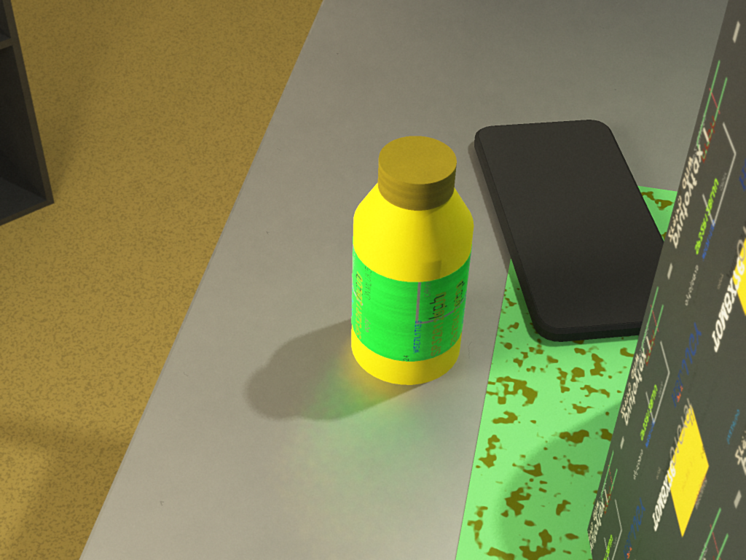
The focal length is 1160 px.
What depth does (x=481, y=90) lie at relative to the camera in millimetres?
659

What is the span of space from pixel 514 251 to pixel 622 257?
0.05 meters

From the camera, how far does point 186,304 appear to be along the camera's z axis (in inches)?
70.37

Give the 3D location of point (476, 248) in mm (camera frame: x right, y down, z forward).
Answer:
(50, -15, 562)

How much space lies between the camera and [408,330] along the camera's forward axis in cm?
47.5

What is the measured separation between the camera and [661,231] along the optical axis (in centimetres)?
57.4

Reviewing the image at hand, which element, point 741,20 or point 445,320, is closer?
point 741,20

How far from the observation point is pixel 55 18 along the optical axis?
2.37 m

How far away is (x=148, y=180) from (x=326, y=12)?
4.381 feet

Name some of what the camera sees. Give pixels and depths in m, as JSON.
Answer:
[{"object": "bottle", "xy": [411, 265], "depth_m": 0.449}]

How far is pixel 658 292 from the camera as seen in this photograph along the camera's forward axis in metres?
0.35

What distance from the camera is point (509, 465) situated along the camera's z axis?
1.534 ft

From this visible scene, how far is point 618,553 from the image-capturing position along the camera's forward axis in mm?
396

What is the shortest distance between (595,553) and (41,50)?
6.789 feet

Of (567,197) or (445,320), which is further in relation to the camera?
(567,197)

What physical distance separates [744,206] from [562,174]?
31.8cm

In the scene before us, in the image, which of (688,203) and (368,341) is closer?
(688,203)

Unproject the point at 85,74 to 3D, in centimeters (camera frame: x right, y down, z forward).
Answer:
(-55.3, -39.4, 222.8)
